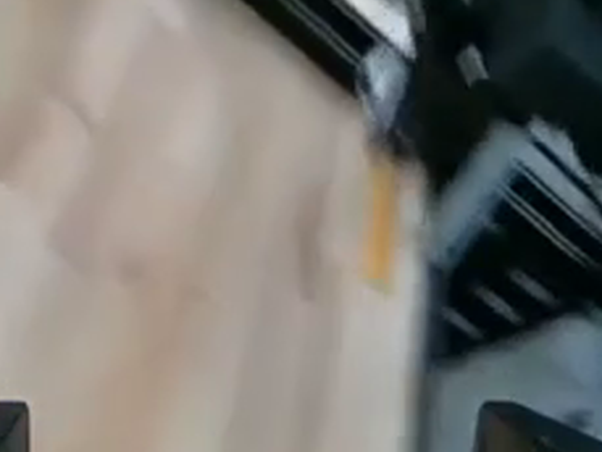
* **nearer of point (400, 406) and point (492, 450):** point (492, 450)
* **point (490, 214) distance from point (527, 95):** 382 mm
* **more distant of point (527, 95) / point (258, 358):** point (258, 358)
